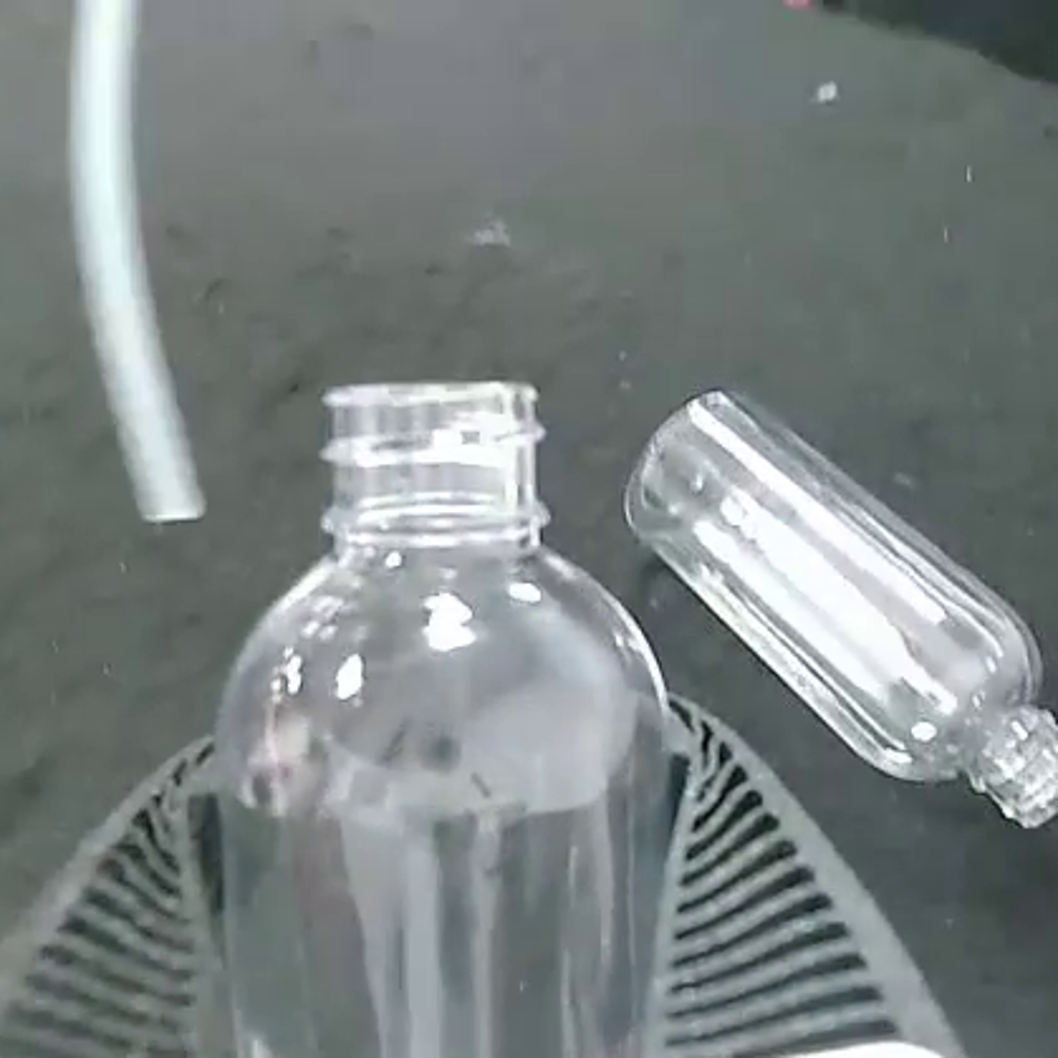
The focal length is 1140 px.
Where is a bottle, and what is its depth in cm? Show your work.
Position in the image: (915, 662)
Edge pixels: (801, 695), (926, 539)
Size in the image = √((926 − 801)² + (695 − 539)²) = 200 px
True size ≈ 4.1 cm
Distance from the camera = focal length × true size ÷ size in the image = 1140 × 4.1 ÷ 200 = 23.4 cm
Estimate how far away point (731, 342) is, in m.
0.334
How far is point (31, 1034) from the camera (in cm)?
10.0
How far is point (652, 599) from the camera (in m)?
0.274
